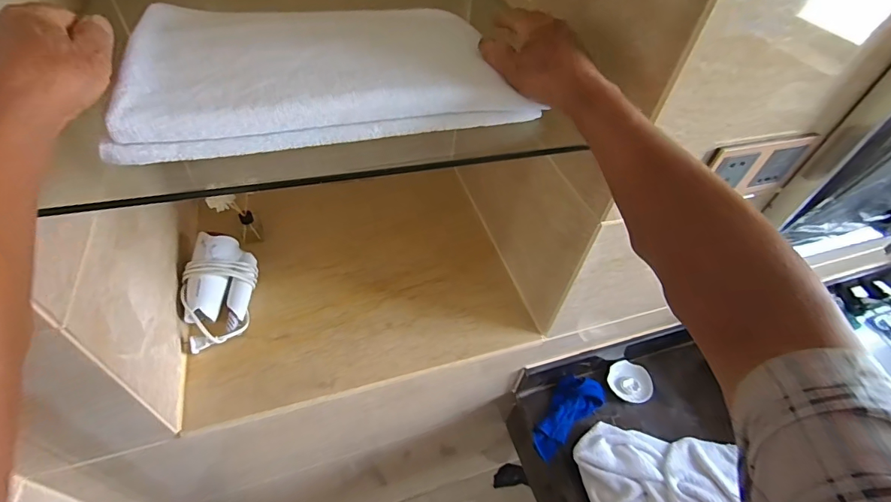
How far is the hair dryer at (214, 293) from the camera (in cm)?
73.8
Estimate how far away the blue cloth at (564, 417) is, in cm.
89.2
